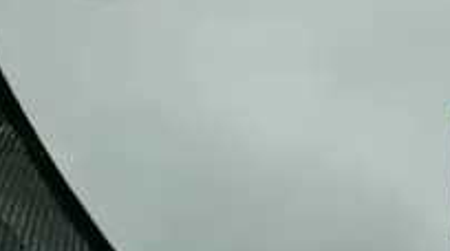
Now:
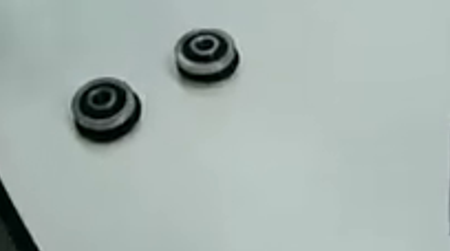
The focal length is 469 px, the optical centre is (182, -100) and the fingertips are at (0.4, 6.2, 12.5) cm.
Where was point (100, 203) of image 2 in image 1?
[98, 55]
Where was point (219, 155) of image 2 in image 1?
out of view
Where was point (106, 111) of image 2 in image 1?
out of view
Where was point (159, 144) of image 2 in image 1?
out of view
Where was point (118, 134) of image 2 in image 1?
out of view
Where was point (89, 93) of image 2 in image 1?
out of view
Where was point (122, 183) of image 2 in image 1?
[123, 33]
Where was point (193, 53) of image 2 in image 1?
out of view
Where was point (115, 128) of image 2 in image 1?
out of view
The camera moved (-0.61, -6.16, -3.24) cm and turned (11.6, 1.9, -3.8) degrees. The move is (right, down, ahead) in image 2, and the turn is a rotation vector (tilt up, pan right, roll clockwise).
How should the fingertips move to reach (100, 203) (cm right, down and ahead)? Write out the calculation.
Same point in image 1: (98, 55)
Lens distortion: too large to triangulate
Depth ≈ 22.5 cm
Right of the camera ≈ -4.7 cm
Down from the camera ≈ 17.4 cm
From the fingertips = (right, down, depth) − fingertips = (-4.7, 17.4, 22.5) − (0.4, 6.2, 12.5) = (-5.1, 11.2, 10.0) cm
Between the fingers? no
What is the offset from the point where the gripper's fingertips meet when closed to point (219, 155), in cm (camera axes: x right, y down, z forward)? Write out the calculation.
Same point in image 1: out of view, so can't triangulate
Depth ≈ 25.1 cm
Right of the camera ≈ 2.2 cm
Down from the camera ≈ 15.3 cm
From the fingertips = (right, down, depth) − fingertips = (2.2, 15.3, 25.1) − (0.4, 6.2, 12.5) = (1.8, 9.1, 12.6) cm
Between the fingers? no
